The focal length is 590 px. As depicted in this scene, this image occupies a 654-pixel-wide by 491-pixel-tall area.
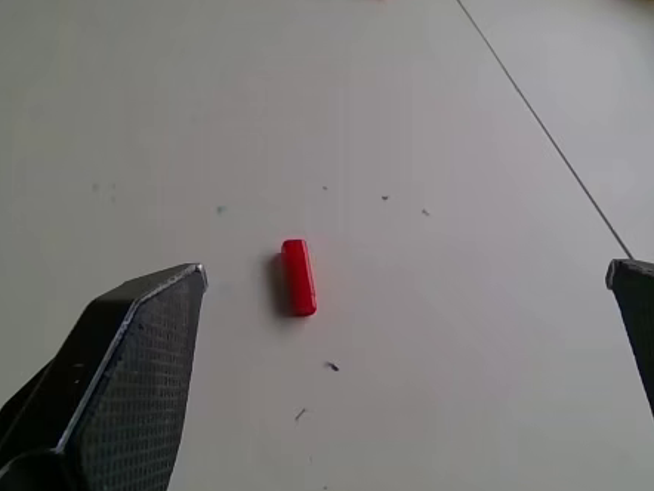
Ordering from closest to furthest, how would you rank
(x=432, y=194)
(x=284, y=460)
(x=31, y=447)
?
(x=31, y=447) < (x=284, y=460) < (x=432, y=194)

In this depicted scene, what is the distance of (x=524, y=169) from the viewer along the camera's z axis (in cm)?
32.8

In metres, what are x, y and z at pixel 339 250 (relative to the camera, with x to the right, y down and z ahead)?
(0.006, 0.002, 0.266)

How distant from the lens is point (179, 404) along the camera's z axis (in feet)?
0.289

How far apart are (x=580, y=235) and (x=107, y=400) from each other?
11.69 inches

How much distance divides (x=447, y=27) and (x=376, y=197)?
15.8 centimetres

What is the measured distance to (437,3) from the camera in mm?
389

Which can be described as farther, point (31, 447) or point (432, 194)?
point (432, 194)

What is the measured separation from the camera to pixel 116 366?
0.219 feet

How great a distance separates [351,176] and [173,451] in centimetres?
22.0

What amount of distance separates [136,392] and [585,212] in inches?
12.01

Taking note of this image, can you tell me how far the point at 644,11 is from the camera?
45.2 cm

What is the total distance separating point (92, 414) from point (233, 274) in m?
0.187

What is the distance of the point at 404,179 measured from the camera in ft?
0.983

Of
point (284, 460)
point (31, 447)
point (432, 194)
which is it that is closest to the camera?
point (31, 447)

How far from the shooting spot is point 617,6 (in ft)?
1.468

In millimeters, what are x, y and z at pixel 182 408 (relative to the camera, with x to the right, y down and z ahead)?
(-22, 25, 89)

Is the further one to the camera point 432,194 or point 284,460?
point 432,194

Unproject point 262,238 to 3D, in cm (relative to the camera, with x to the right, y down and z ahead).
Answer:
(-2.8, -0.3, 25.8)

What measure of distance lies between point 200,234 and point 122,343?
0.607 ft

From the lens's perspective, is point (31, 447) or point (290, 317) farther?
point (290, 317)

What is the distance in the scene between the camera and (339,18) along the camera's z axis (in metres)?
0.355

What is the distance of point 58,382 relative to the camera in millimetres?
63
